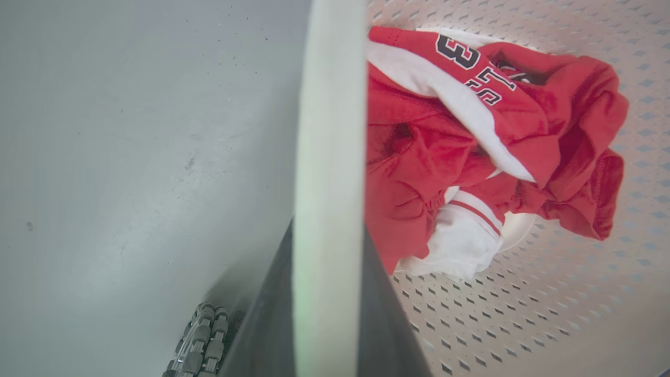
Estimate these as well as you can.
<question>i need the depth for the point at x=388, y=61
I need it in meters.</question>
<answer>0.167 m.</answer>
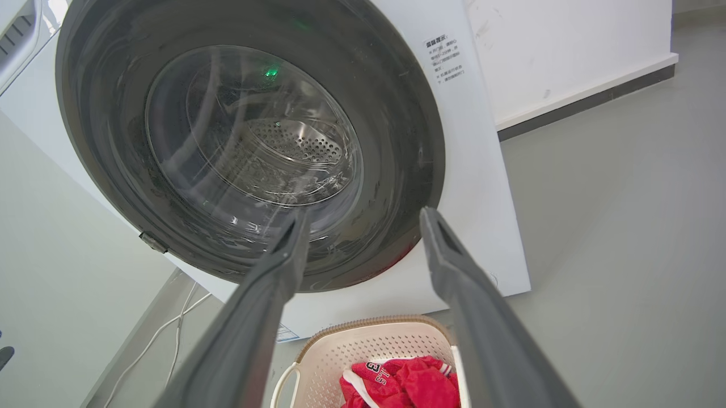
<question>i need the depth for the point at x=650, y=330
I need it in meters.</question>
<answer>0.422 m.</answer>
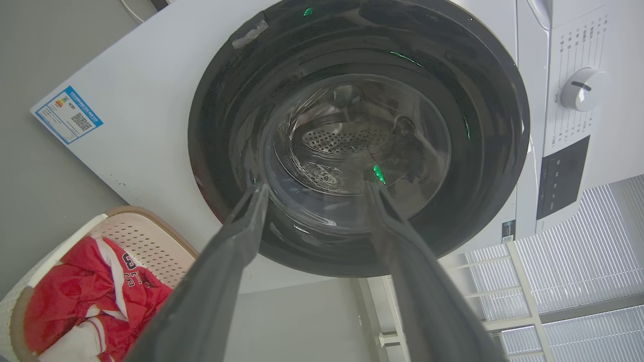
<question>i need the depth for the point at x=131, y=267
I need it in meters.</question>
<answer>0.453 m.</answer>
